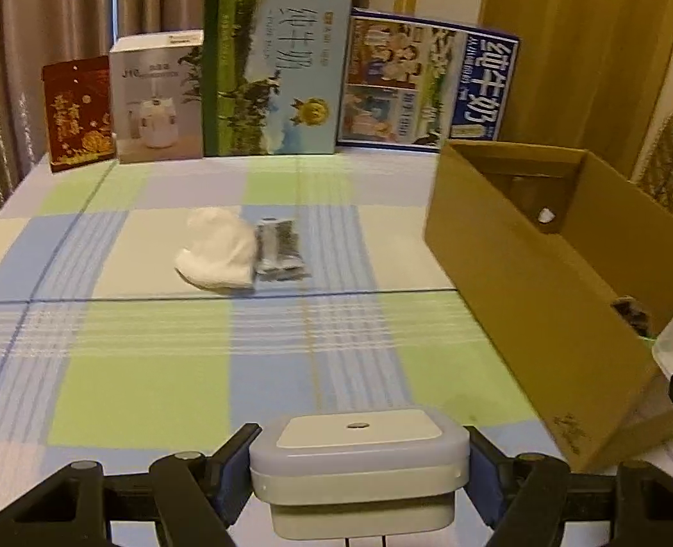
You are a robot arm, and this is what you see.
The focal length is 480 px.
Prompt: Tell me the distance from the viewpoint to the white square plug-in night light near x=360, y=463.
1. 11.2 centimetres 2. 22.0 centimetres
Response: 1

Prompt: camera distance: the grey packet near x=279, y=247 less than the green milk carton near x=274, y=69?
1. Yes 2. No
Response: 1

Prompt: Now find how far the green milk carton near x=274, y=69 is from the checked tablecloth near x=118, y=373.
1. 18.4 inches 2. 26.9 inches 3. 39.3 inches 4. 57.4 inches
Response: 1

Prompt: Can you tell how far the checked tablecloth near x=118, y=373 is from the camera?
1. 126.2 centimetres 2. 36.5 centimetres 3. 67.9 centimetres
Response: 2

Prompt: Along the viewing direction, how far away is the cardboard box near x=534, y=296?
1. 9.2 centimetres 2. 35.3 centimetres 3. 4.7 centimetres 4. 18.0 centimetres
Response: 2

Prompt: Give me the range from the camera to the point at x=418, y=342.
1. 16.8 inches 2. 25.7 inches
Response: 1

